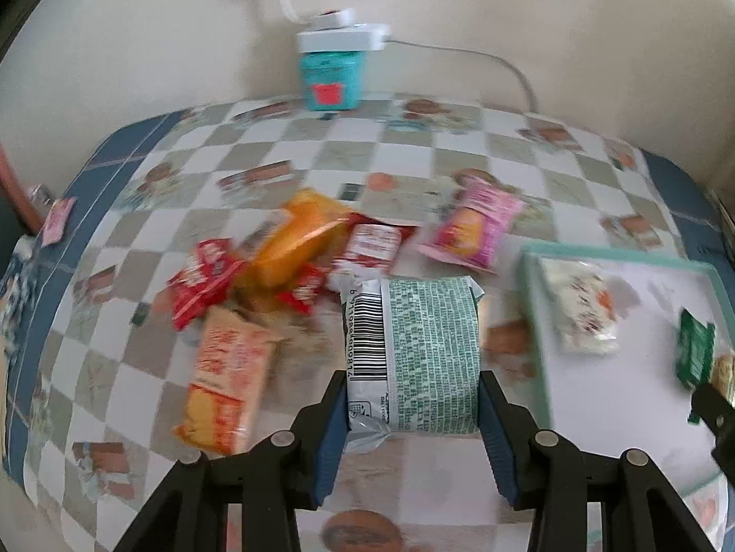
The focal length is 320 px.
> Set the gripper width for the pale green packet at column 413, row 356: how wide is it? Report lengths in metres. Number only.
0.049
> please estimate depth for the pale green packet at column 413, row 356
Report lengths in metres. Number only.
0.114
